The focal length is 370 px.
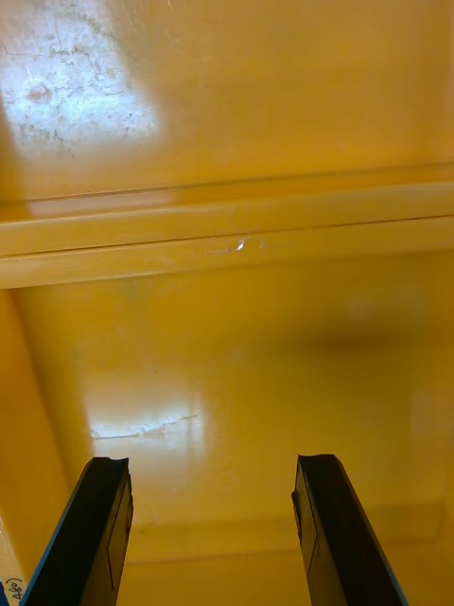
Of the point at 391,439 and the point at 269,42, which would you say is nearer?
the point at 269,42

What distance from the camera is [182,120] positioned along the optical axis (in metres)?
0.209

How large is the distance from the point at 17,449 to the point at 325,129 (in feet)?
0.890

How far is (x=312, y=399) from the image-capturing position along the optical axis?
0.267 m

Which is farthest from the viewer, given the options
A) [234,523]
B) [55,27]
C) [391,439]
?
[234,523]

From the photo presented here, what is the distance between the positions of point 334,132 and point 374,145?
25 millimetres

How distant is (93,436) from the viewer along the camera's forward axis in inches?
10.92

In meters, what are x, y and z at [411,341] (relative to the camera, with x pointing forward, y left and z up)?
(0.252, -0.133, -0.032)

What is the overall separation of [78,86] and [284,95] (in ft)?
0.374

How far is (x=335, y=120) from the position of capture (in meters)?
0.209

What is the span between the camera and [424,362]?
25.8 centimetres

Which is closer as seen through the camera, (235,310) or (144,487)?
(235,310)

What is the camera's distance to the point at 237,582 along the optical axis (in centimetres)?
29.9

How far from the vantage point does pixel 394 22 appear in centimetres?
19.4

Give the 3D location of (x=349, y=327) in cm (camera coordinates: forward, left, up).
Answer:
(24.9, -8.8, -2.2)

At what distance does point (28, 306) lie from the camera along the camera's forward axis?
24.5 cm

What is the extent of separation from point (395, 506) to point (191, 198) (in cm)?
29.4

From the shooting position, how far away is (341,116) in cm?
20.8

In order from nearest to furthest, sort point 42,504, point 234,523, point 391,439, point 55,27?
point 55,27 < point 42,504 < point 391,439 < point 234,523

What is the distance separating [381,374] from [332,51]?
0.204 meters

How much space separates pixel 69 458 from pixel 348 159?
0.946 ft

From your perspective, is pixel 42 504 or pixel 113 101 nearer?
pixel 113 101

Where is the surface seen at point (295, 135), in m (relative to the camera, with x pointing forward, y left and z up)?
(0.211, -0.044, 0.090)
